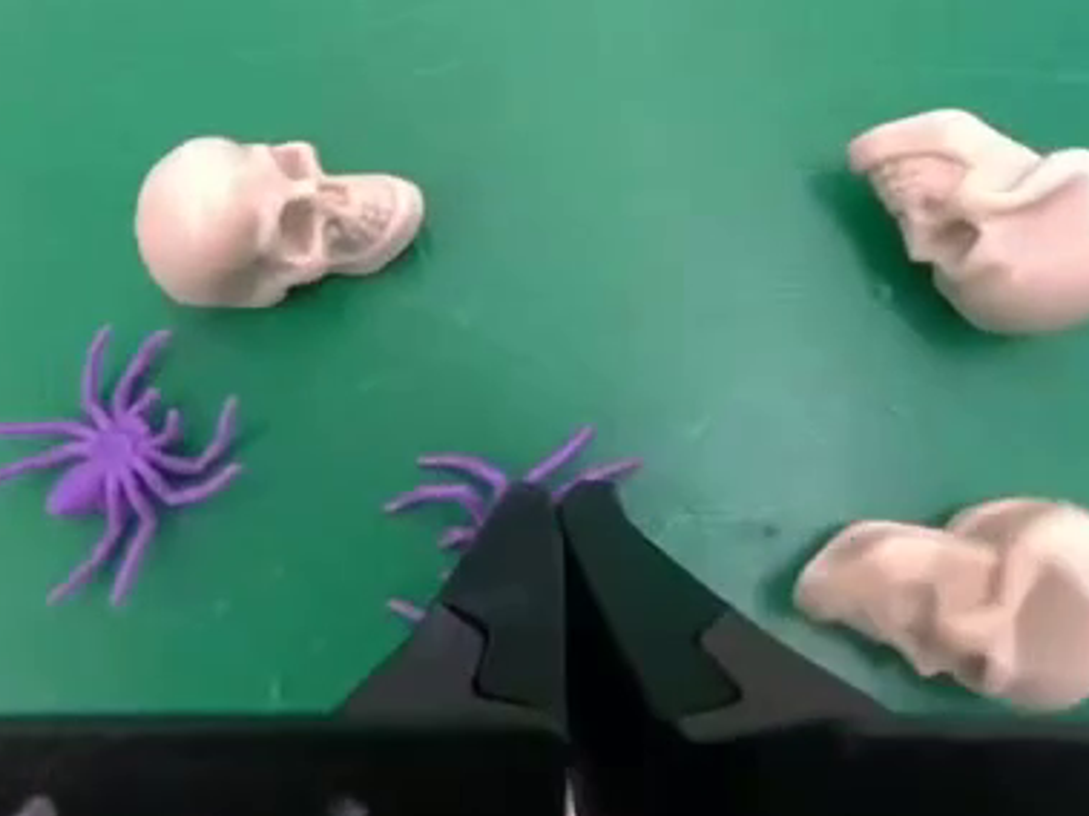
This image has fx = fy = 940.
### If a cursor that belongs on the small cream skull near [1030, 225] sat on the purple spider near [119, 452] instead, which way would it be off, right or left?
left

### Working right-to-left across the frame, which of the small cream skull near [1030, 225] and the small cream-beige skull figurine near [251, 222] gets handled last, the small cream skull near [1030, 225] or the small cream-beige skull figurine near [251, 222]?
the small cream-beige skull figurine

